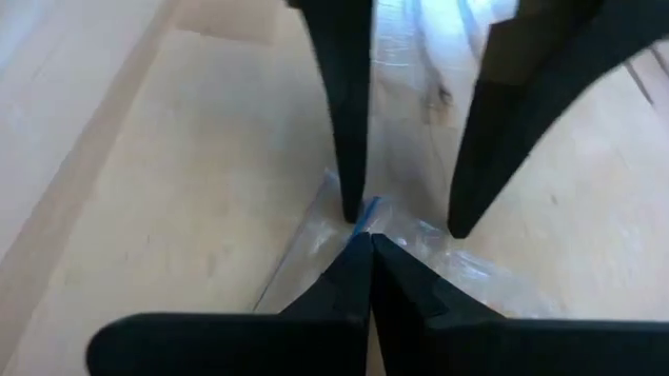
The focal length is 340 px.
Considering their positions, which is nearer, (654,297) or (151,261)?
(151,261)

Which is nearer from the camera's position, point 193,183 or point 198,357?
point 198,357

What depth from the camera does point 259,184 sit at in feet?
0.35

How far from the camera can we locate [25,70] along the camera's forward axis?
0.383ft

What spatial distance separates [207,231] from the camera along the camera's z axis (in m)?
0.10

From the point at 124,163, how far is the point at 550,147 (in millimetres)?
167

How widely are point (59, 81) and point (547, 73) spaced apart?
0.15 m

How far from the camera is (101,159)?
101 millimetres

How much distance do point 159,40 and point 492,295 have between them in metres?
0.15

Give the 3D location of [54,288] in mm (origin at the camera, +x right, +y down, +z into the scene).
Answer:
(-71, 25, 86)

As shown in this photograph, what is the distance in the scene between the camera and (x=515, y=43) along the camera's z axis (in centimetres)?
10.0

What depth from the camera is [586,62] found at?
0.08 metres

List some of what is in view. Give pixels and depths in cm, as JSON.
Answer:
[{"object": "blue strip", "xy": [366, 216], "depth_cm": 11.3}]

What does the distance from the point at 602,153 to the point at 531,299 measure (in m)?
0.09

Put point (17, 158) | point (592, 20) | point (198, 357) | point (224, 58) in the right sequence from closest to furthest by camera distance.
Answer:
point (198, 357) → point (592, 20) → point (17, 158) → point (224, 58)

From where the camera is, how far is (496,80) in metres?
0.11

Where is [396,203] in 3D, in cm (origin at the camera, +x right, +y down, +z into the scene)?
(2.2, 0.6, 11.9)

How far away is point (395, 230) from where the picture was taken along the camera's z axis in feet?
0.37
